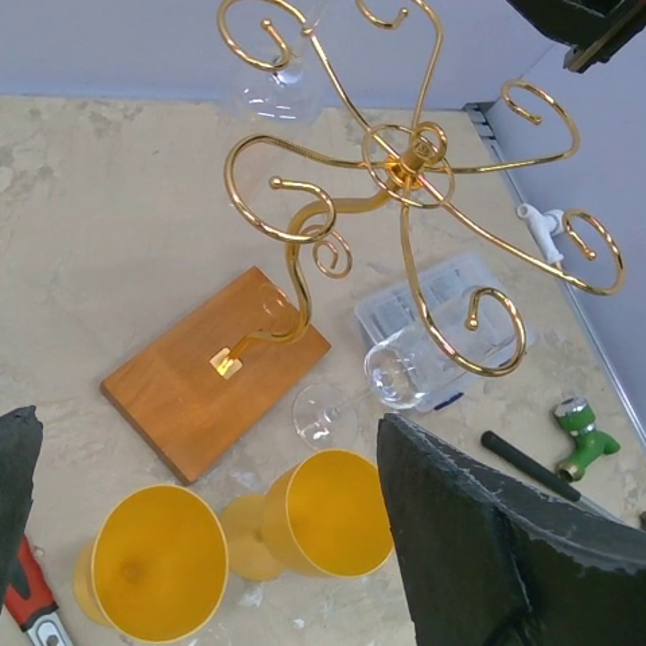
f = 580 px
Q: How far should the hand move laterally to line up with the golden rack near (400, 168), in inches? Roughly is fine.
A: Should be 4 inches to the right.
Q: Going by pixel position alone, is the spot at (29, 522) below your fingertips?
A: Yes.
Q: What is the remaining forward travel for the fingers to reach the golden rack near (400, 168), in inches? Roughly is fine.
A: The golden rack near (400, 168): 7 inches.
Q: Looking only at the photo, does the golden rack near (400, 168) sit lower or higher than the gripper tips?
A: In the photo, the golden rack near (400, 168) appears higher than the gripper tips.
